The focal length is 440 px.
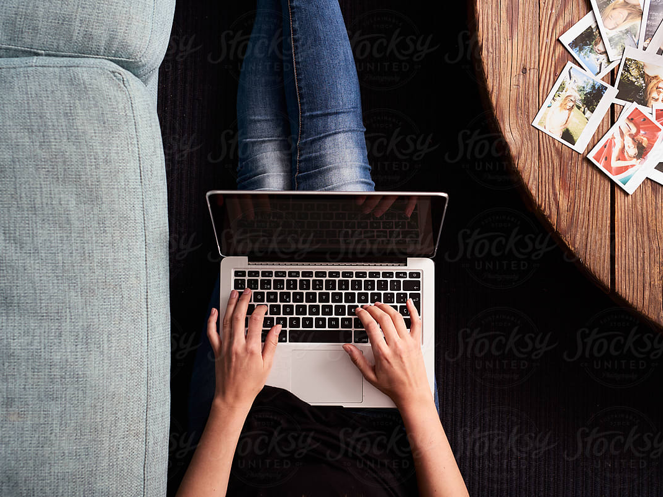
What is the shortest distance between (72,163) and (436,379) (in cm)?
104

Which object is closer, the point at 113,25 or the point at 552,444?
the point at 113,25

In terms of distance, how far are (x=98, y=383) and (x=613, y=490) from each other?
4.44ft

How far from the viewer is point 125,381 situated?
736 mm

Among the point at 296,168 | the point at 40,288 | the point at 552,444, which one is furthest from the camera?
the point at 552,444

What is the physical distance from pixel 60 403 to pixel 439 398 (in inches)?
37.0

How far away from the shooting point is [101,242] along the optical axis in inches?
28.6

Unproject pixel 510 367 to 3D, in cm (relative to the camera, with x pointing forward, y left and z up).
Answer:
(128, -52, -34)

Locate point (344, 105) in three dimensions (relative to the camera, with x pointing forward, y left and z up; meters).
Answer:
(1.03, -0.03, 0.33)

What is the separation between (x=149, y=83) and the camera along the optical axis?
0.87m

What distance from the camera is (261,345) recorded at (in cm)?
90

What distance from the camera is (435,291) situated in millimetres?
1319

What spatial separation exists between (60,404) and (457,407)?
987mm

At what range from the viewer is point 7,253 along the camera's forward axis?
2.32 feet

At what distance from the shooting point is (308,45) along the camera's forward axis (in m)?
1.03

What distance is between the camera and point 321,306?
0.94 metres

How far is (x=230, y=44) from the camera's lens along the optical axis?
4.50 feet

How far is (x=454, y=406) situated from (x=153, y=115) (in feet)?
3.51

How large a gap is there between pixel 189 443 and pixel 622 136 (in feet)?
3.72

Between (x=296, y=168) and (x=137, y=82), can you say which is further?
(x=296, y=168)

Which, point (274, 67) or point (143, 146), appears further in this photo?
point (274, 67)

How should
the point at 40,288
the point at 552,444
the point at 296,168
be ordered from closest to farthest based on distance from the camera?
the point at 40,288 < the point at 296,168 < the point at 552,444

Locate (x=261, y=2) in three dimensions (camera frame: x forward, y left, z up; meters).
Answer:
(1.15, 0.18, 0.64)
